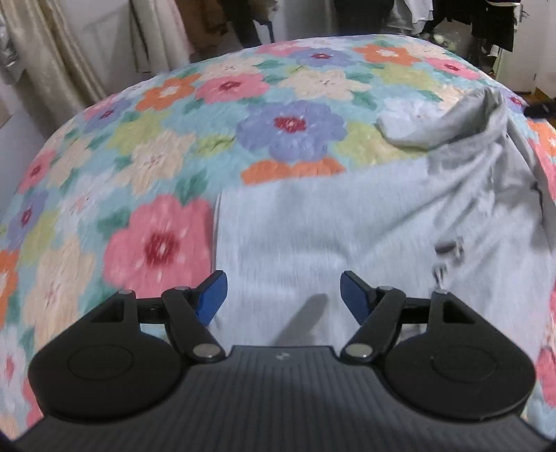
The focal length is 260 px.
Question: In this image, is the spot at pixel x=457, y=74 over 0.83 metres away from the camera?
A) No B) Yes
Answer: A)

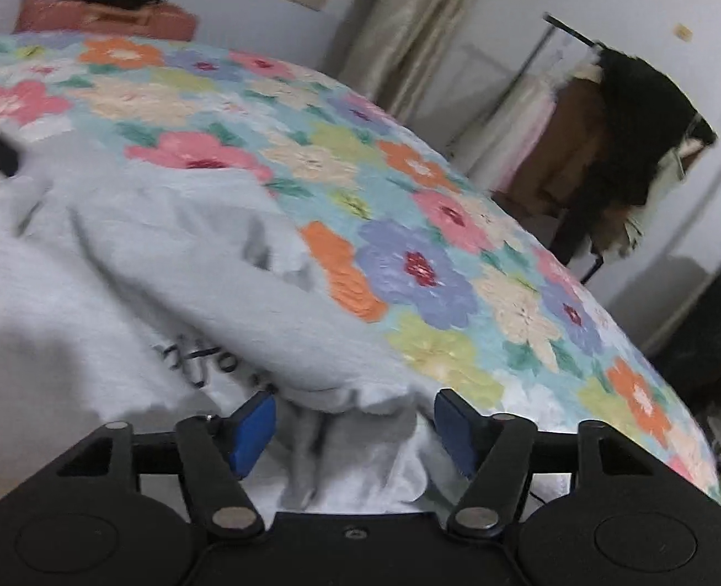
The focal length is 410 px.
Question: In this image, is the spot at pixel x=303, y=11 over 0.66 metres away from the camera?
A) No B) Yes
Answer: B)

